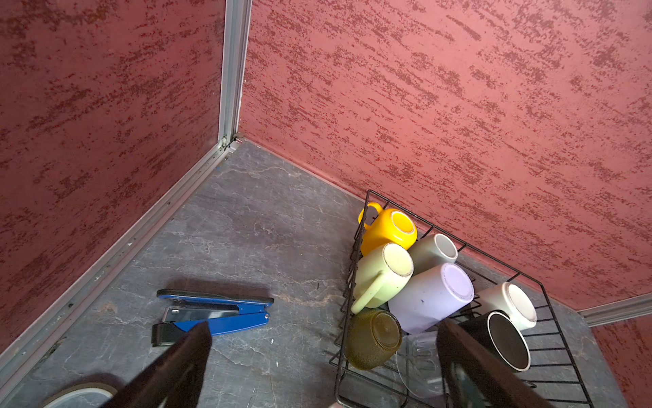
[request] What's the distance to point (524, 217) from the camera position in cm? Format: JSON
[reply] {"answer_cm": 55.3}
[request] Say the depth of point (348, 369). (in cm) Format: JSON
[reply] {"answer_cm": 36.7}
[request] Order point (204, 230) and point (460, 229) by distance to the camera: which is closest? Format: JSON
[reply] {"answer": "point (204, 230)"}
